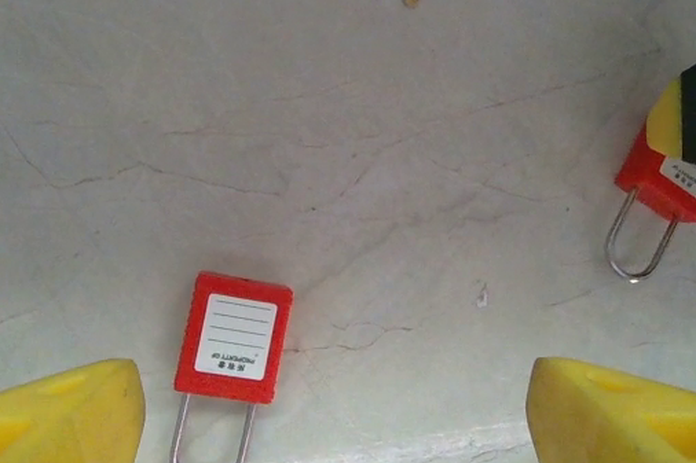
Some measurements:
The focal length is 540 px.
### hey, in this photo is the white label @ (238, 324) on the left or right side of the red padlock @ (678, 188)?
left

### The red padlock stays where it is. Does the white label need to move up or down in the image to get there?
up

